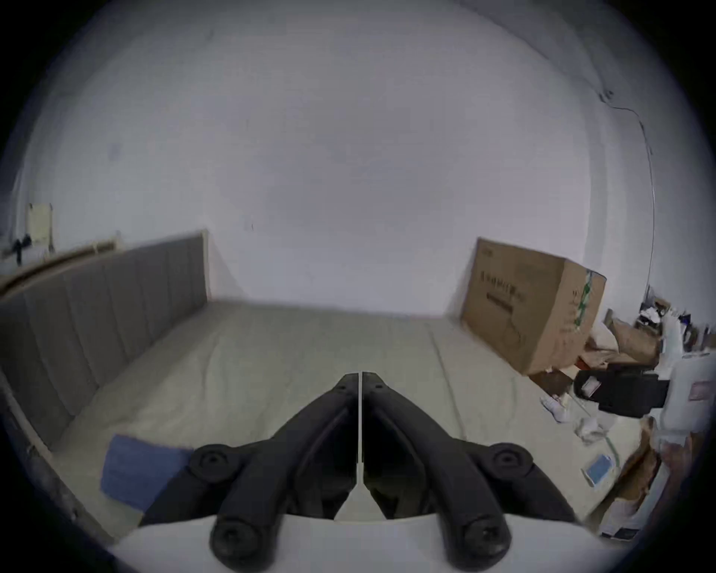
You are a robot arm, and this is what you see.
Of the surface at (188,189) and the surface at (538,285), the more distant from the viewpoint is the surface at (188,189).
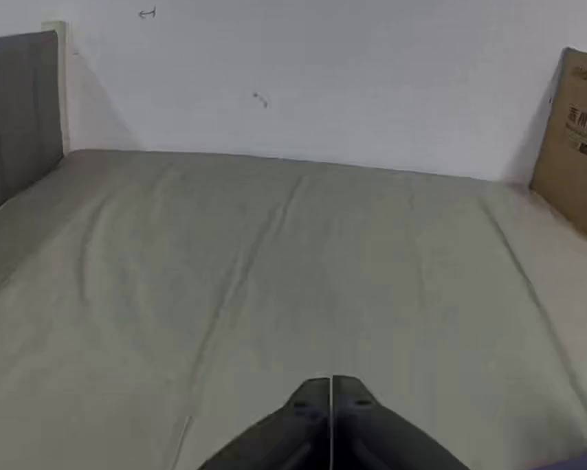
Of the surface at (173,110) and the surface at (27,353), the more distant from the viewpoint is the surface at (173,110).
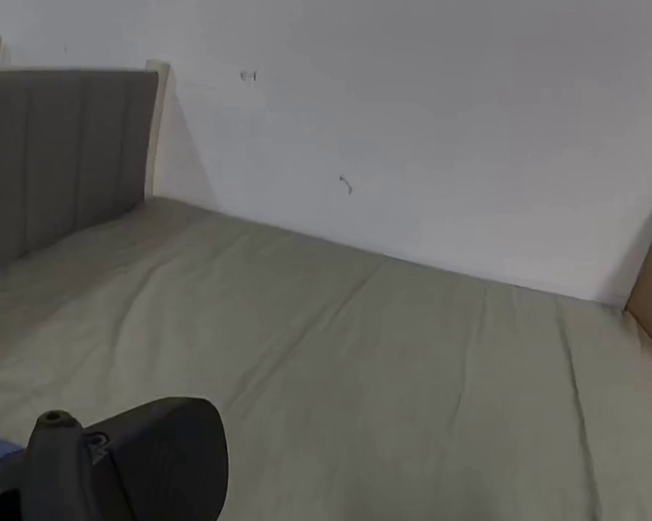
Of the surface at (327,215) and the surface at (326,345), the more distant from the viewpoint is the surface at (327,215).
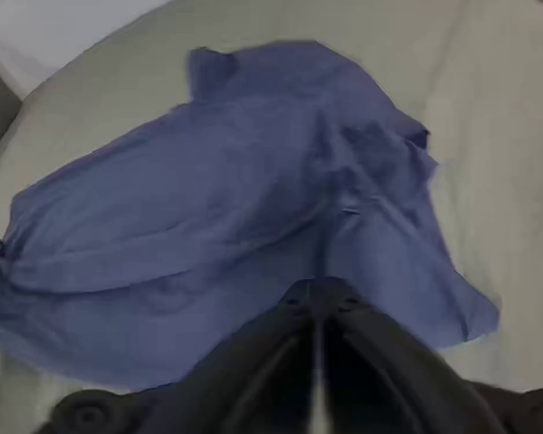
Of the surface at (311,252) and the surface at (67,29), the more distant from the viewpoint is the surface at (67,29).
